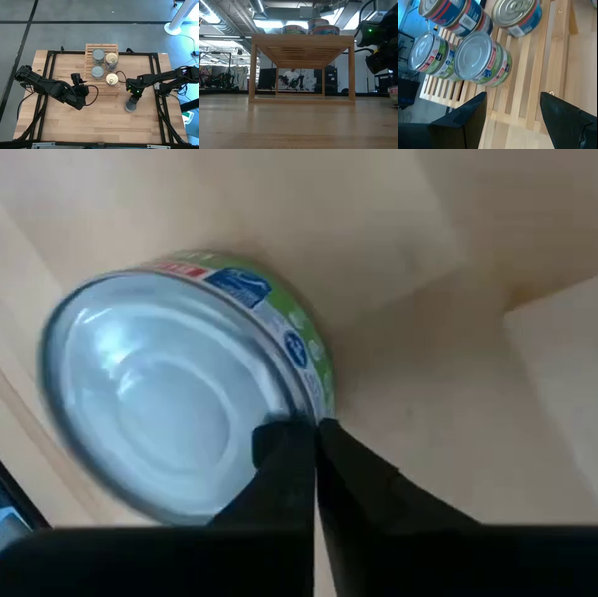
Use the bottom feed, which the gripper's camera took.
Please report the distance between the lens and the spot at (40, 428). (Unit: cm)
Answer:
19.6 cm.
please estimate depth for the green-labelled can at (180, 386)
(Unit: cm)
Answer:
10.7 cm.
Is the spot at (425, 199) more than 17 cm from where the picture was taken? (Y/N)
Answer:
N.
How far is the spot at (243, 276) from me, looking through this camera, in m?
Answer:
0.103 m.
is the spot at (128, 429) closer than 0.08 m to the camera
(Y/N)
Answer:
N.
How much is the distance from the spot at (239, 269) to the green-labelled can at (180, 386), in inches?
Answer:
1.4 in.
